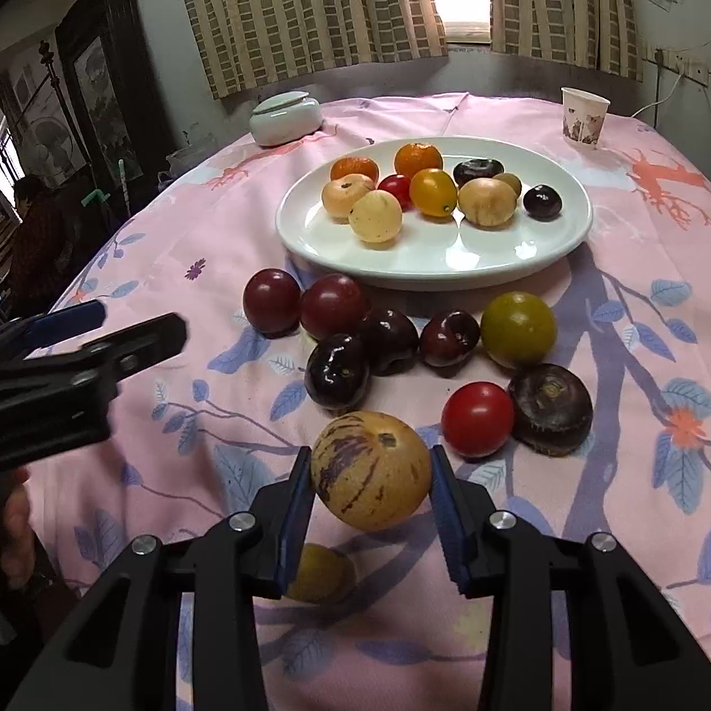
**Which direction, right or left, is a sideways-moving arm going if it passes over the tomato seen at (477, 416) before the yellow fruit seen at (370, 466)? Format: JSON**
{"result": "left"}

**To pan the camera from the tomato seen at (477, 416) toward the yellow fruit seen at (370, 466), which way should it not turn, left or right? Format: JSON**
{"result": "right"}

